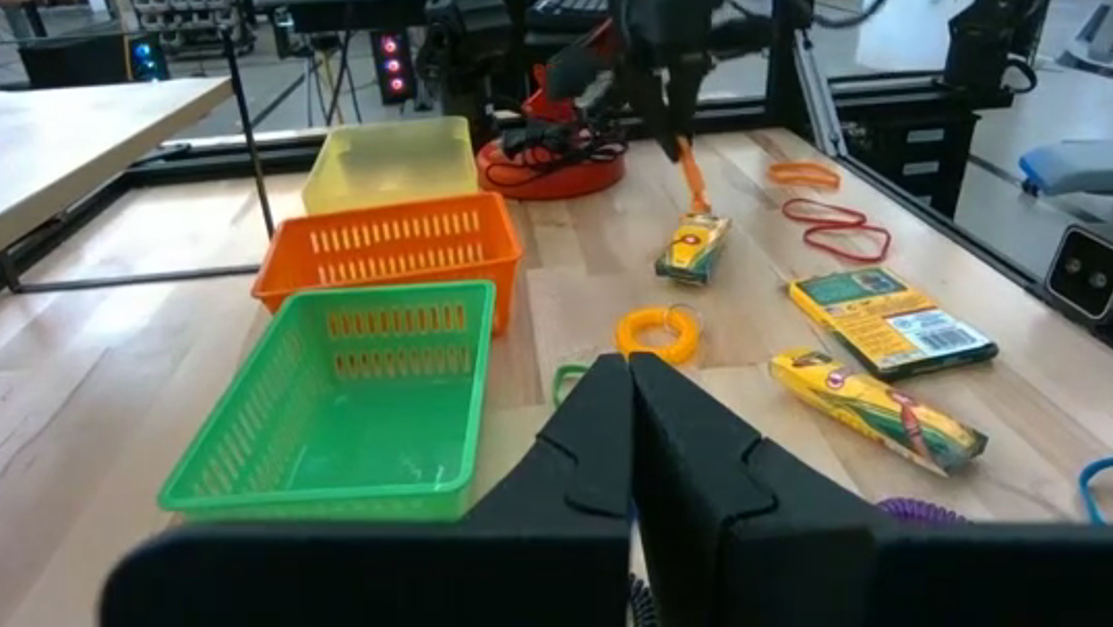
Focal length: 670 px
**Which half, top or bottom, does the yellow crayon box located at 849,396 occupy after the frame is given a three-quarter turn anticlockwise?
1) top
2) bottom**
2) bottom

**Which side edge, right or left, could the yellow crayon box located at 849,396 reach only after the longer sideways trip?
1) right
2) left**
2) left

